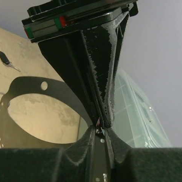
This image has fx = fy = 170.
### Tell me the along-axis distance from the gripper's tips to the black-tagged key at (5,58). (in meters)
0.337 meters

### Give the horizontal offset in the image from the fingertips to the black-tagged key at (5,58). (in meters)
0.273 meters left

